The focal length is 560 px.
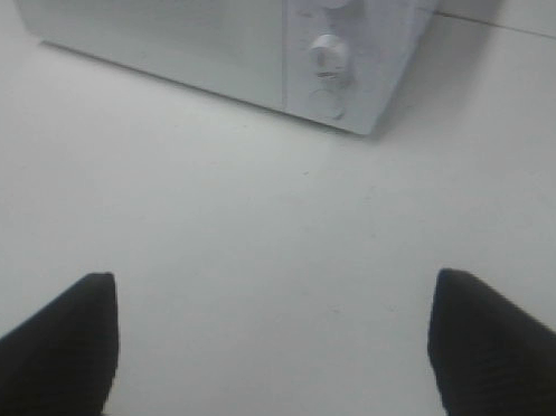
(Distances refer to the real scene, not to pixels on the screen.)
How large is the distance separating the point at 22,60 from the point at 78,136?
0.540 feet

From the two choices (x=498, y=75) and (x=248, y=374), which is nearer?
(x=248, y=374)

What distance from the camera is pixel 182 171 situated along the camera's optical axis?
0.562 metres

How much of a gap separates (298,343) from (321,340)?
0.062ft

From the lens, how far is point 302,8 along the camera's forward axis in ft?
1.512

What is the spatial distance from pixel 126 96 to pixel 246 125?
148 mm

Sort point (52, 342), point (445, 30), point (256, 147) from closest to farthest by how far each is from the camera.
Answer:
1. point (52, 342)
2. point (256, 147)
3. point (445, 30)

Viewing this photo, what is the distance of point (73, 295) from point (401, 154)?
49.2 centimetres

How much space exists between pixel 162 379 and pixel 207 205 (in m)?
0.166

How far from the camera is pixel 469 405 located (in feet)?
0.347

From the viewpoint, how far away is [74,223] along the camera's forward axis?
52.9cm

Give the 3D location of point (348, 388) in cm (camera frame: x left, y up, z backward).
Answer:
(-5.2, -13.4, -43.0)

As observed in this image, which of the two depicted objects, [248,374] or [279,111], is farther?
[279,111]

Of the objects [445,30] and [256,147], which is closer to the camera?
[256,147]

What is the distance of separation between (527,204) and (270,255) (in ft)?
0.796

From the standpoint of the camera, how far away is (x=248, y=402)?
1.403ft

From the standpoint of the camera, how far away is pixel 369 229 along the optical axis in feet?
1.681

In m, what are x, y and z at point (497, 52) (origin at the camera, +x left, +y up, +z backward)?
(-0.257, 0.184, -0.651)

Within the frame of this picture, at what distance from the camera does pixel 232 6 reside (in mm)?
492

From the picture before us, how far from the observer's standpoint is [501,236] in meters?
0.503

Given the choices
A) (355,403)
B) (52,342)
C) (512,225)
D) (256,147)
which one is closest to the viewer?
(52,342)

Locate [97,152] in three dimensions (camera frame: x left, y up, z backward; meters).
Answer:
(0.188, 0.058, -0.581)

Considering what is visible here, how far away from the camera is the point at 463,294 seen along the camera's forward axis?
10.6 centimetres
